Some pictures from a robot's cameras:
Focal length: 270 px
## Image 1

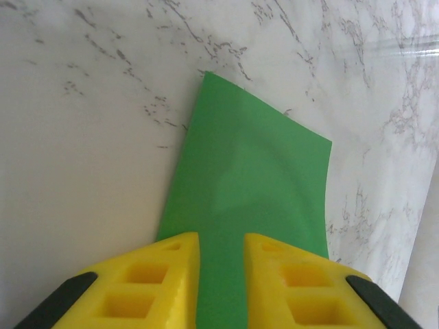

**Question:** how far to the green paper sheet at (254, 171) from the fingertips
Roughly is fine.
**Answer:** Around 32 mm

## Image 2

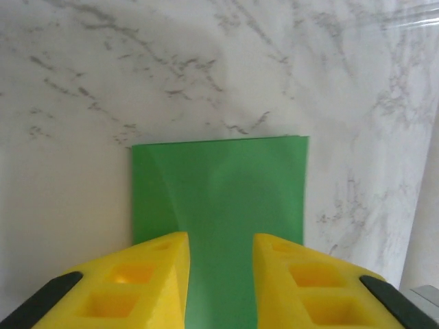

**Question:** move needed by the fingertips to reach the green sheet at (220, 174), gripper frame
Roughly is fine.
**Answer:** Left: 1 mm; up: 17 mm; forward: 21 mm

